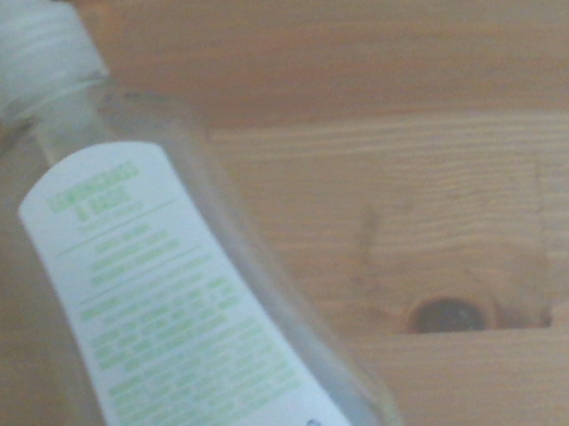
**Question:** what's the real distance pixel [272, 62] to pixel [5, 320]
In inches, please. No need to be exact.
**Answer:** 4

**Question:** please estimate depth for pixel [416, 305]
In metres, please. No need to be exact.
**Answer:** 0.23

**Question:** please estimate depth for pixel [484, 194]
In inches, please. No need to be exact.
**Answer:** 9

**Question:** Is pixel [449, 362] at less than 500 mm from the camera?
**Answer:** yes

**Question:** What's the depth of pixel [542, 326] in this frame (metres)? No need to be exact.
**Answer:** 0.24

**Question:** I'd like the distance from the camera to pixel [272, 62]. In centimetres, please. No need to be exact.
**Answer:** 24

